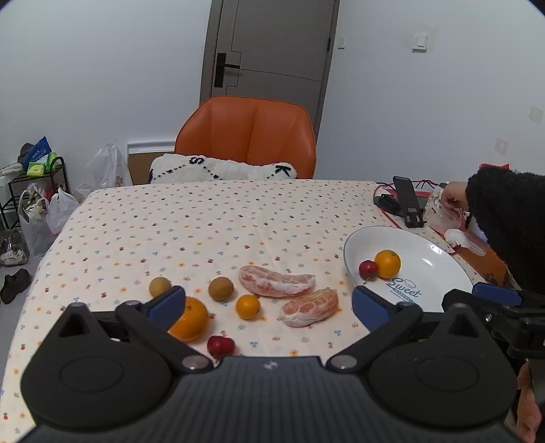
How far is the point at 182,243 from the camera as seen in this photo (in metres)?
0.344

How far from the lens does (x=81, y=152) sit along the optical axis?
1.349 m

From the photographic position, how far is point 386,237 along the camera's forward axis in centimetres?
36.8

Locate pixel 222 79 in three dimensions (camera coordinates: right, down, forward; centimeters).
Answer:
(-31.2, -96.8, 144.1)

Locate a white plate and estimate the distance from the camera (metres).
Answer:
(433, 270), 0.334 metres

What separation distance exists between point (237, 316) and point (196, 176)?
0.584 m

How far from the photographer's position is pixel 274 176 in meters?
0.761

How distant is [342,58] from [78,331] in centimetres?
189.6

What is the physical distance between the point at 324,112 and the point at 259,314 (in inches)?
71.19

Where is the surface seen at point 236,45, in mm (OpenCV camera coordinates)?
(-223, -1181, 1329)

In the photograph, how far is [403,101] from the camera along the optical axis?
102.9 cm

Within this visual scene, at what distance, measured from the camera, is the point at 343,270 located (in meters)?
0.338

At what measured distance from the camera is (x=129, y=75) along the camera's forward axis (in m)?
1.219

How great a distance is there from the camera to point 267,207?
46.2 cm

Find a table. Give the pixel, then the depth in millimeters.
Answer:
[221, 210], 432 millimeters

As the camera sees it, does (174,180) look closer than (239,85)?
Yes

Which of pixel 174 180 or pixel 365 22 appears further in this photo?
pixel 365 22

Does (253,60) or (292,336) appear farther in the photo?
(253,60)

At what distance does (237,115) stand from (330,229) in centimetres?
60.3
